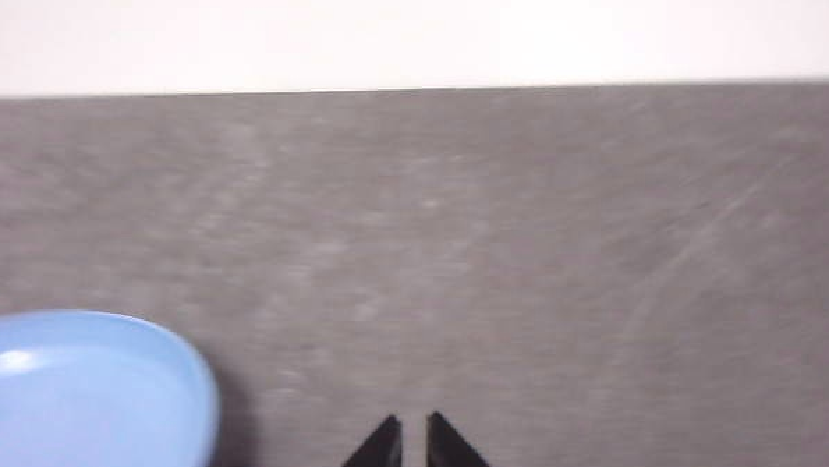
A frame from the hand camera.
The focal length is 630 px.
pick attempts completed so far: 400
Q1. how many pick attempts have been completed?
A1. 400 pick attempts

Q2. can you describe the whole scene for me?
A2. a mostly bare, mottled grey surface fills the view, with a plain white area along the top. part of a smooth, round light blue dish shows in the bottom left corner, and two dark gripper tips poke in at the bottom.

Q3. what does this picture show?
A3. it's a slightly blurry view of a grey surface with part of a light blue dish at the left and the tips of a dark gripper at the bottom.

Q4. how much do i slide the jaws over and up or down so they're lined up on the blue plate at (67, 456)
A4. 5.8 inches to the left / 3.7 inches down

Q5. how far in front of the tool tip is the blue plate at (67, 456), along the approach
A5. 4.8 inches

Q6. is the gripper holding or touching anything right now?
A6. no, it looks empty

